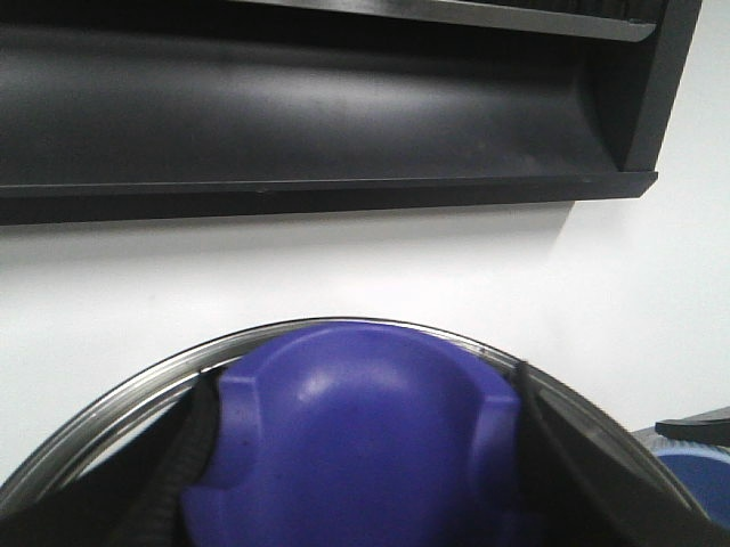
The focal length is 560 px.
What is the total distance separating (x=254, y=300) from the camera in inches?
17.10

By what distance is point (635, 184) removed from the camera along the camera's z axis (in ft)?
1.50

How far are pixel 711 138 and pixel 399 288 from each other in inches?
14.02

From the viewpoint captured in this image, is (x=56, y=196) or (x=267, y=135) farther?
(x=267, y=135)

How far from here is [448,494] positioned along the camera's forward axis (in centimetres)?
9.4

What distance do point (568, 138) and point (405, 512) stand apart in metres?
0.41

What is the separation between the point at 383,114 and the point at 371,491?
327 millimetres

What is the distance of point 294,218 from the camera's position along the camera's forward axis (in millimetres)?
427

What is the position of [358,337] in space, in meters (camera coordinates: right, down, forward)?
(-0.001, 0.017, 0.108)

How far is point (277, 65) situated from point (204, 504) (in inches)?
12.99

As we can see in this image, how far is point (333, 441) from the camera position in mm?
99

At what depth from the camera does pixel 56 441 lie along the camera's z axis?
6.56 inches

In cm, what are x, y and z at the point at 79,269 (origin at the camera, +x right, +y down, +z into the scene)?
(-19.2, 1.4, 37.7)

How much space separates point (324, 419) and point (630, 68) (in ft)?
1.38

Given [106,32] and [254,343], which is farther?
[106,32]

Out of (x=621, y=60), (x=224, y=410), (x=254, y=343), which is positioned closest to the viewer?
(x=224, y=410)

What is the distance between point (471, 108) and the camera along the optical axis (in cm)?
42.3

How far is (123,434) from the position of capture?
17.3 cm

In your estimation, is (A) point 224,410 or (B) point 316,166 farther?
(B) point 316,166

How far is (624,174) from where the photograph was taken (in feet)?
1.47

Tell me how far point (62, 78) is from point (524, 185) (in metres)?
0.31

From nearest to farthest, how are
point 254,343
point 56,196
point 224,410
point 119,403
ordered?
point 224,410, point 119,403, point 254,343, point 56,196

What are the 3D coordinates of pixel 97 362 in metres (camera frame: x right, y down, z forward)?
(-0.191, 0.082, 0.401)
